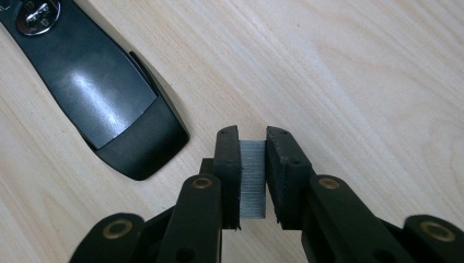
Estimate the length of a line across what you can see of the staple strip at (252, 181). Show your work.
Actual size ≈ 3.1 cm
Opposite edges: (252, 140), (252, 218)
Apparent size = 218 - 140 = 78 px
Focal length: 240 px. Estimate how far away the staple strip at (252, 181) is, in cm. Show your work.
Depth = focal length · actual size / apparent size = 240 · 3.1 / 78 = 9.5 cm
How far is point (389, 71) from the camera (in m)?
0.133
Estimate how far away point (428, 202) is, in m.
0.125
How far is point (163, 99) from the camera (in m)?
0.126
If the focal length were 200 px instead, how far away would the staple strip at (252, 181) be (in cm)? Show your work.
Depth = focal length · actual size / apparent size = 200 · 3.1 / 78 = 7.9 cm
